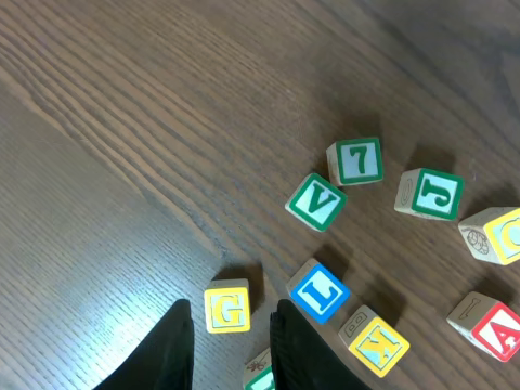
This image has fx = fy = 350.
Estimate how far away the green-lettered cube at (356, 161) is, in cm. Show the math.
Physical span: about 3.5 cm
Endpoints: (329, 165), (381, 158)
Span in pixels = sqrt((381 - 329)^2 + (165 - 158)^2) = 52 px
Distance from the camera = focal length * physical span / span in pixels = 350 * 3.5 / 52 = 23.6 cm
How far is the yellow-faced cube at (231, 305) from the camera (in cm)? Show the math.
Physical span: about 3.0 cm
Endpoints: (205, 307), (248, 305)
Span in pixels = sqrt((248 - 205)^2 + (307 - 305)^2) = 43 px
Distance from the camera = focal length * physical span / span in pixels = 350 * 3.0 / 43 = 24.4 cm
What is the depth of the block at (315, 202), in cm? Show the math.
Physical span: about 3.2 cm
Endpoints: (302, 221), (330, 184)
Span in pixels = sqrt((330 - 302)^2 + (221 - 184)^2) = 46 px
Distance from the camera = focal length * physical span / span in pixels = 350 * 3.2 / 46 = 24.3 cm
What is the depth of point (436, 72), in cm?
26.8
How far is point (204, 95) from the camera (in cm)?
27.9
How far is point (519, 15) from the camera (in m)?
0.27
